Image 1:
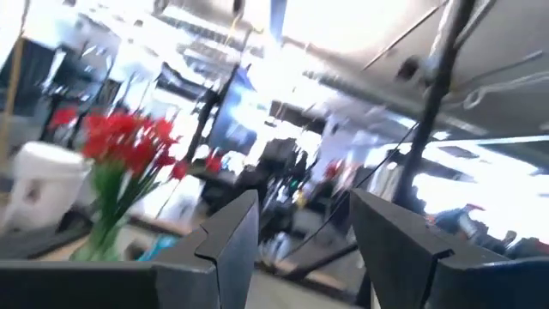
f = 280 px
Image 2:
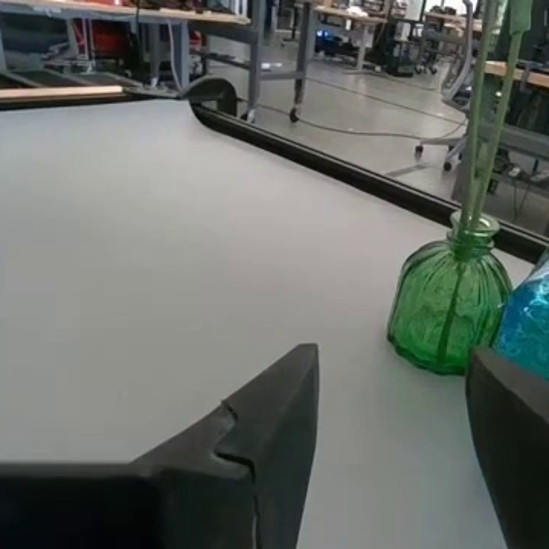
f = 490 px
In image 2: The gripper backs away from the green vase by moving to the left.
